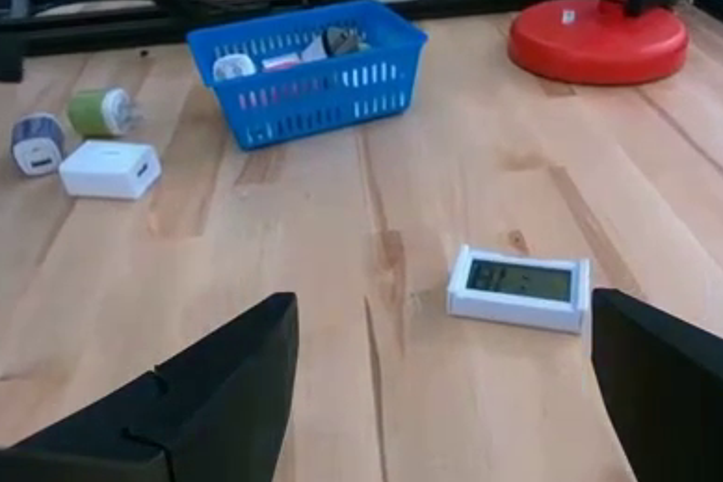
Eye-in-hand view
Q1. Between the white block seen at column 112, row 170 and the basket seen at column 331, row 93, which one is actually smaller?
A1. The white block.

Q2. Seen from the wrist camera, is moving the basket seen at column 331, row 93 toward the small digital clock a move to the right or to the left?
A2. Right.

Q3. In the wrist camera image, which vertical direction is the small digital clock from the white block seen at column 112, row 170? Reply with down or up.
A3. Down.

